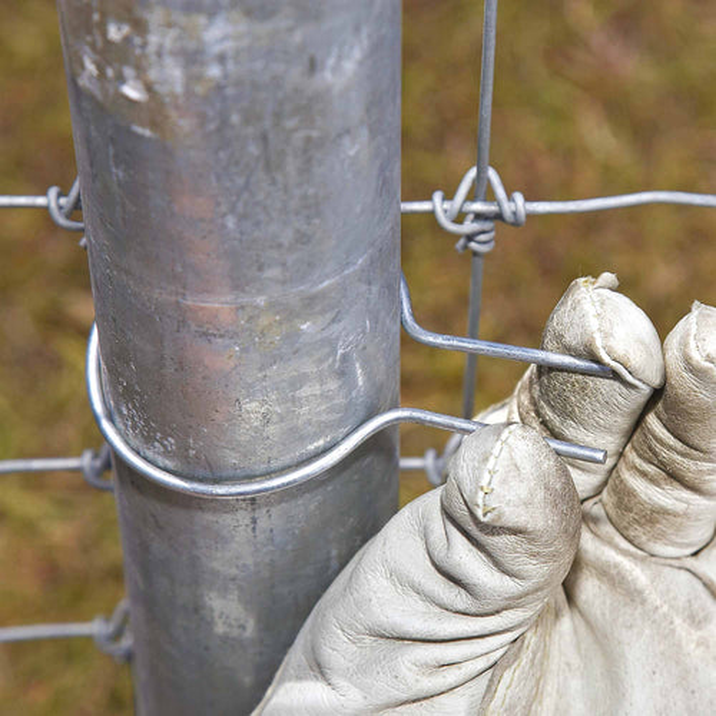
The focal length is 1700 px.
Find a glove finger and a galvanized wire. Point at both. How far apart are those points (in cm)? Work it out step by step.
Glove finger: at (587, 394), depth ≈ 32.3 cm
Galvanized wire: at (288, 474), depth ≈ 31.1 cm
Gap across the image ≈ 5.8 cm
Depth gap = 32.3 − 31.1 = 1.2 cm
Distance = √(gap across the image² + depth gap²) = √(5.8² + 1.2²) = 5.9 cm
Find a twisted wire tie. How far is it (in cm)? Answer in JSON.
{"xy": [479, 226], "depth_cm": 37.5}
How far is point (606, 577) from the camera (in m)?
0.356
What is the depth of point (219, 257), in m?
0.279
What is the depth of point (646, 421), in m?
0.331
